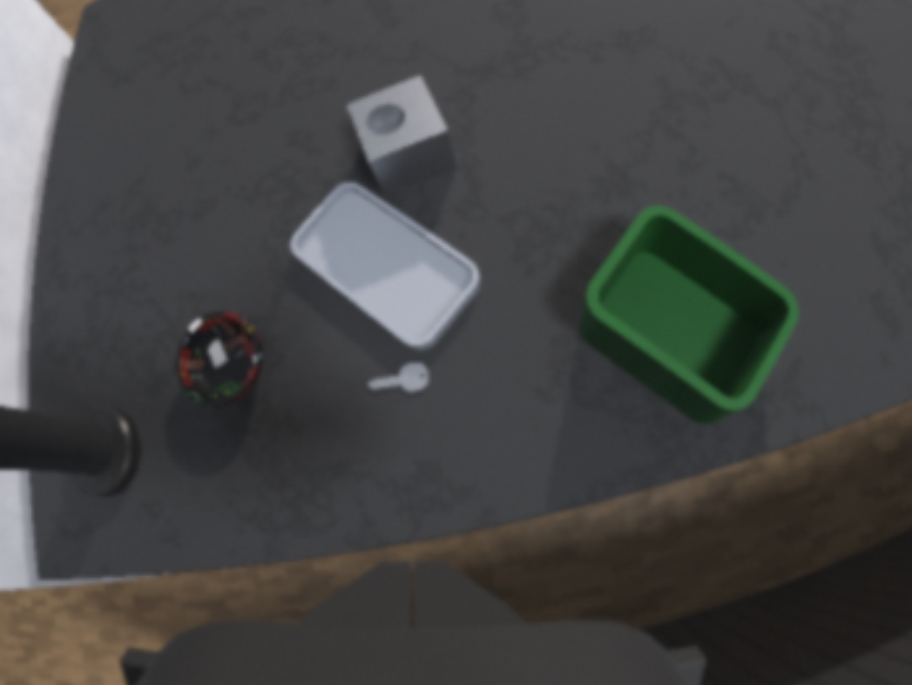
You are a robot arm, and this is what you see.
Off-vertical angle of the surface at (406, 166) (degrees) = 0°
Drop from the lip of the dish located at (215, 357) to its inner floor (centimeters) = 2.5 cm
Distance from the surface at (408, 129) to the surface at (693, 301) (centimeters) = 28.4 cm
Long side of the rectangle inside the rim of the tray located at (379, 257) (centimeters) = 15.9 cm
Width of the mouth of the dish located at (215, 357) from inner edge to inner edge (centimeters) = 7.6 cm
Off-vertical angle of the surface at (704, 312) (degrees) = 89°
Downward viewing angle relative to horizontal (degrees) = 73°
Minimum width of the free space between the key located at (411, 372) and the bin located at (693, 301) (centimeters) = 13.1 cm
